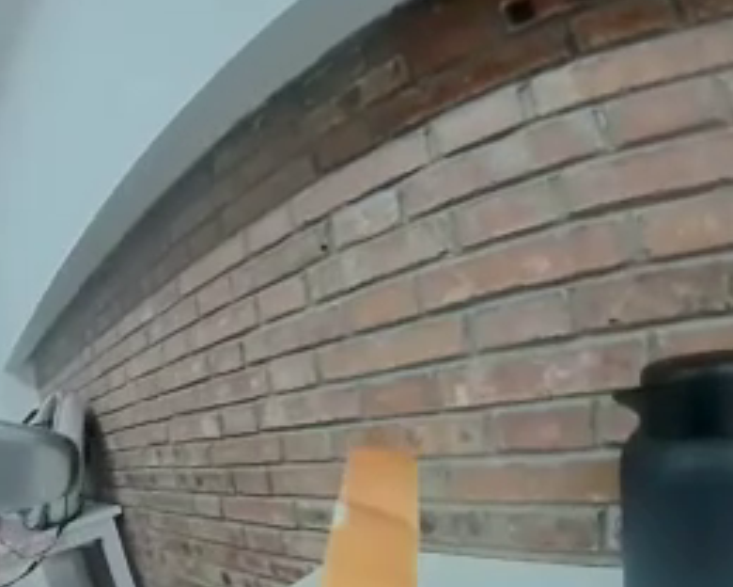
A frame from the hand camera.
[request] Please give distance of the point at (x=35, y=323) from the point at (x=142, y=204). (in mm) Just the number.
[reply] 815
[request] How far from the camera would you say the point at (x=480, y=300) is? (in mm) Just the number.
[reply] 476
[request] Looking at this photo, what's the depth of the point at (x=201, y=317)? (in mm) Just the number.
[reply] 806
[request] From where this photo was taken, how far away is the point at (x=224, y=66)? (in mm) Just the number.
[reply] 552
